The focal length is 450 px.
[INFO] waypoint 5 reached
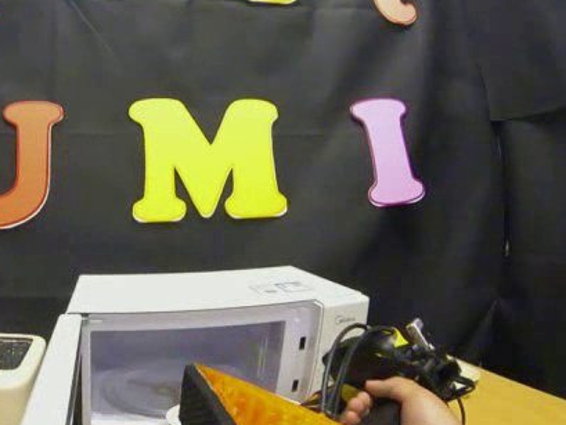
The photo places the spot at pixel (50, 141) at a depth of 788 mm.
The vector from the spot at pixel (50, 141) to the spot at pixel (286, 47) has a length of 627 mm.
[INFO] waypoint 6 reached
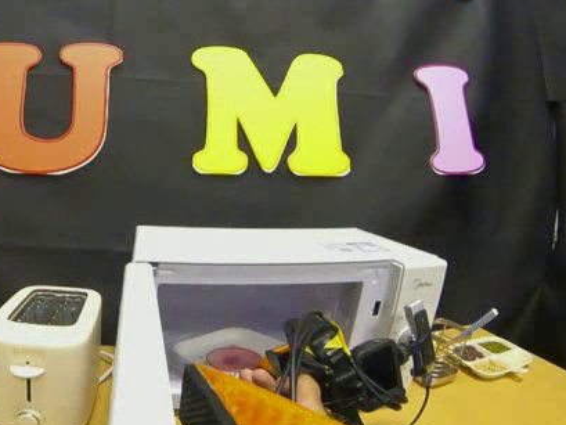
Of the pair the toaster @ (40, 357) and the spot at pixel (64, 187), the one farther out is the spot at pixel (64, 187).
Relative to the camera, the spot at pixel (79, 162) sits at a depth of 758 mm.
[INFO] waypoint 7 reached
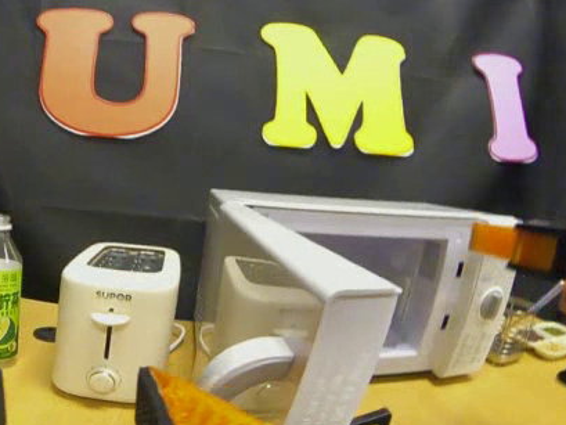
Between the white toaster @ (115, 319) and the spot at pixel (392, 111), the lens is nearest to the white toaster @ (115, 319).
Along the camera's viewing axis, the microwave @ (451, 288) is 553 mm out.
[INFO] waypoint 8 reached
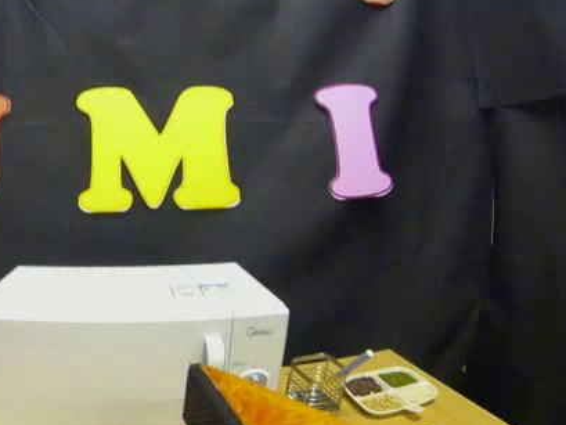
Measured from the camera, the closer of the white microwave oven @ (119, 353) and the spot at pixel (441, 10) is the white microwave oven @ (119, 353).
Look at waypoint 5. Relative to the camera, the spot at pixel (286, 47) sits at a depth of 1038 mm.
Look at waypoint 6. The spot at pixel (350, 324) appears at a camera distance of 579 mm.
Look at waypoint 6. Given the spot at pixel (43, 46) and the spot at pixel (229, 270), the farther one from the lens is the spot at pixel (43, 46).
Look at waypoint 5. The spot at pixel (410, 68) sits 1151 mm from the camera.
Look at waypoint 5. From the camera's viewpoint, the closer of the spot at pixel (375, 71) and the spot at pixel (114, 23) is the spot at pixel (114, 23).
